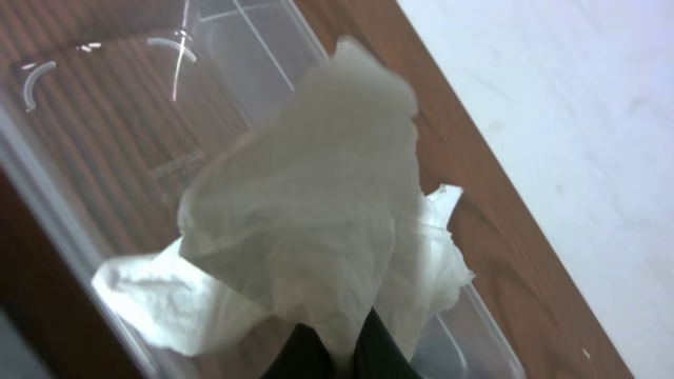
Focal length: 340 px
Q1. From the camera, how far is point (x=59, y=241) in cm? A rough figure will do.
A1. 18 cm

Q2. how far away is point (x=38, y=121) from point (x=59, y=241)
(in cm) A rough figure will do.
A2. 7 cm

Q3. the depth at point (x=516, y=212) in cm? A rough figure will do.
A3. 39 cm

